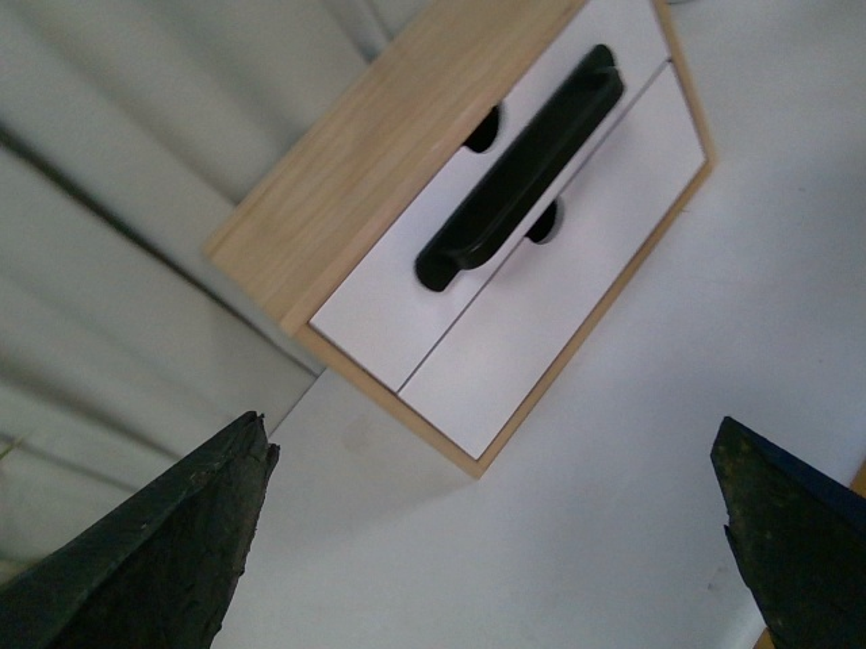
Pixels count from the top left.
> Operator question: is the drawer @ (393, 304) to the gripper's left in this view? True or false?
True.
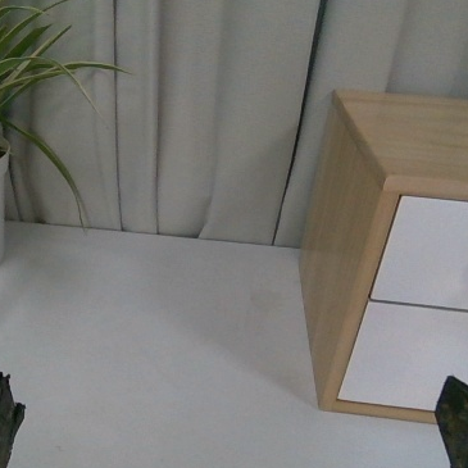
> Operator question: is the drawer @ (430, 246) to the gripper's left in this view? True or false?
False.
